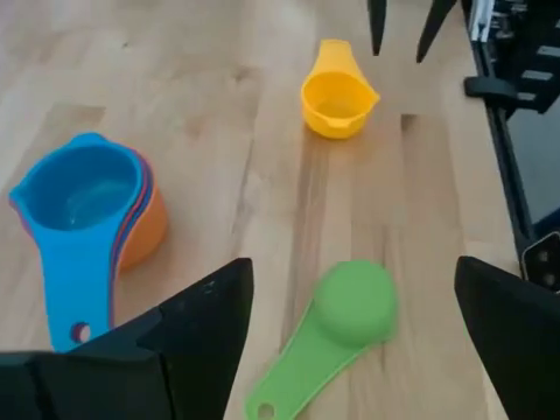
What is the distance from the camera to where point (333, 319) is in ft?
0.81

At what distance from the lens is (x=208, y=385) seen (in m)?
0.08

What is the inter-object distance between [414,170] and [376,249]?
0.09 meters

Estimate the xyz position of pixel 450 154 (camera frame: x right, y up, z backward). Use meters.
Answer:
(0.162, 0.052, -0.344)

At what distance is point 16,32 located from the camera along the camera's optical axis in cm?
42.6

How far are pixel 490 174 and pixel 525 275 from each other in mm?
104

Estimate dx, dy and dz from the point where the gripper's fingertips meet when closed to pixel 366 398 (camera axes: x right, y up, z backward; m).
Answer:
(0.036, -0.102, -0.131)

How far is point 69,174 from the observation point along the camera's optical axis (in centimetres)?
27.2

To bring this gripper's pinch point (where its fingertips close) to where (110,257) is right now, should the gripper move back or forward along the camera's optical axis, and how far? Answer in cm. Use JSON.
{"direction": "forward", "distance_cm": 12.1}

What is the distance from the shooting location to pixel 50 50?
41.2 cm

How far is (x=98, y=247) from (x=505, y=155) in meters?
0.35

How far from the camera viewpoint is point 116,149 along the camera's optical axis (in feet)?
0.87

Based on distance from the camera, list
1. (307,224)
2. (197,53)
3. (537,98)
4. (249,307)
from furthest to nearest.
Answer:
(537,98)
(197,53)
(307,224)
(249,307)

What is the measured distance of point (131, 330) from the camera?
6.8cm

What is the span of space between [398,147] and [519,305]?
0.964 ft

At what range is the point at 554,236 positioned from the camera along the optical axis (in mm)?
247

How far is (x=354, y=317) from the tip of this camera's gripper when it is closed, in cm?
14.6

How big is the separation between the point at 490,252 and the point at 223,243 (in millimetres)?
215

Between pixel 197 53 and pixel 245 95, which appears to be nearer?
pixel 245 95

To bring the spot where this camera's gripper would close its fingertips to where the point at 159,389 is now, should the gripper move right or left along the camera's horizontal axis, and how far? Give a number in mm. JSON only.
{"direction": "left", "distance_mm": 40}

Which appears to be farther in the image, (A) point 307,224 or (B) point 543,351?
(A) point 307,224

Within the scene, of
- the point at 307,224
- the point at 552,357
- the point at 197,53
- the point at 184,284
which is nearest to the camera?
the point at 552,357

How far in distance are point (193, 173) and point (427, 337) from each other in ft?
0.75

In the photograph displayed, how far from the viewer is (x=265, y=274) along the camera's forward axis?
11.18 inches

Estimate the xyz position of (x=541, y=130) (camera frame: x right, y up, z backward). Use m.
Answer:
(1.051, 0.322, -1.416)

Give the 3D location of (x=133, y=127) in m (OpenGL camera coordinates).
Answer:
(-0.132, 0.075, -0.358)
